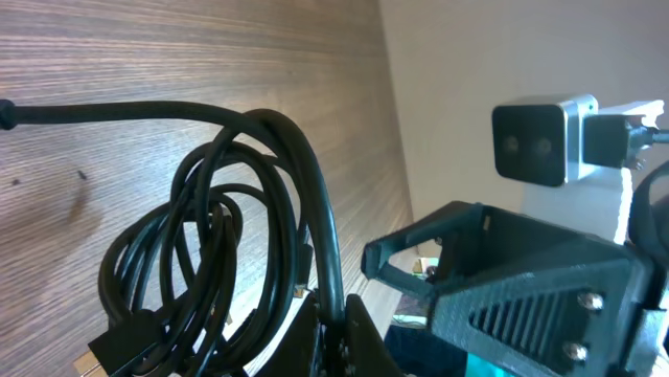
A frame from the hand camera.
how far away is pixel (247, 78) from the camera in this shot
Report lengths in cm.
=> 35.4 cm
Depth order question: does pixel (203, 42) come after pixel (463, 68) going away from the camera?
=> No
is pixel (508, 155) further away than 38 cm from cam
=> No
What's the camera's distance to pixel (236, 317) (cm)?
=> 32.3 cm
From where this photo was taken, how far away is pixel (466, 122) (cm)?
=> 75.7 cm
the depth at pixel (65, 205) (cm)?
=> 20.4 cm
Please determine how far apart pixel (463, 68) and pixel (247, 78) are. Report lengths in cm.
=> 53.9 cm
